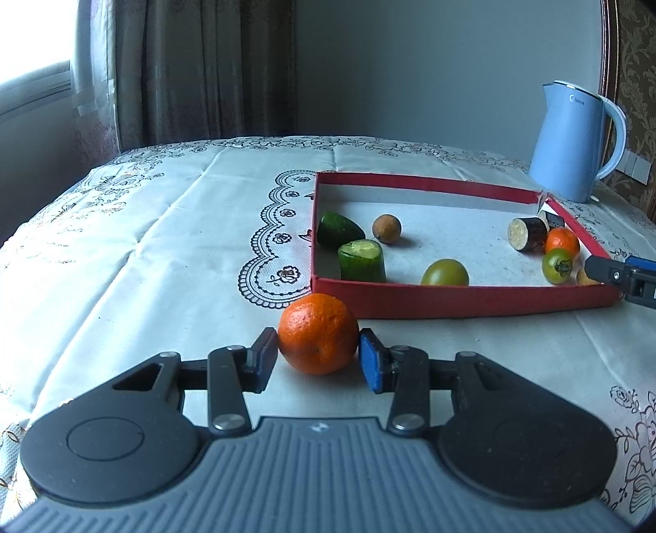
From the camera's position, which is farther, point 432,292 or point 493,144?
point 493,144

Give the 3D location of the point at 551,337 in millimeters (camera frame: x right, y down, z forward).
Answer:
(178, 59, 180)

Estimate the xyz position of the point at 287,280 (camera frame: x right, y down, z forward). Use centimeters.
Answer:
(-2.5, 1.5, 23.2)

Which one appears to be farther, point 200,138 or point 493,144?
point 493,144

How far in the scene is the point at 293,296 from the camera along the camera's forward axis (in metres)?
0.218

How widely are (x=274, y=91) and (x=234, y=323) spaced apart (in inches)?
46.75

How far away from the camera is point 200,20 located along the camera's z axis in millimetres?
620

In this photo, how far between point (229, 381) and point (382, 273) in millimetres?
150

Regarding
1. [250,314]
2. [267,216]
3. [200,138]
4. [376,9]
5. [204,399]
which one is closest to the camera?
[204,399]

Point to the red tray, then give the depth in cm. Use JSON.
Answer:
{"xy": [463, 301], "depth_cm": 18.4}

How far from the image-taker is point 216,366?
0.289ft

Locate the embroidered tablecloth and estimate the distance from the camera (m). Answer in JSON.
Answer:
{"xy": [164, 246], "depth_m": 0.264}

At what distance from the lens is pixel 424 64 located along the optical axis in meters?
0.943

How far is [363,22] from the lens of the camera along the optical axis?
925 millimetres

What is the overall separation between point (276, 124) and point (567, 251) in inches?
47.92

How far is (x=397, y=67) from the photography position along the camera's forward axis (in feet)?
3.235

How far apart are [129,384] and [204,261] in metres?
0.183

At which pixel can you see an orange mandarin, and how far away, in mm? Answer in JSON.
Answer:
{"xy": [318, 333], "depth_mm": 136}

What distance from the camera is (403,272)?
240mm

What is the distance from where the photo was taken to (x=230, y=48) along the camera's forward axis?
759 mm

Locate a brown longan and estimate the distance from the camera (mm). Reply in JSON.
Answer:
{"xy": [386, 228], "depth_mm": 261}
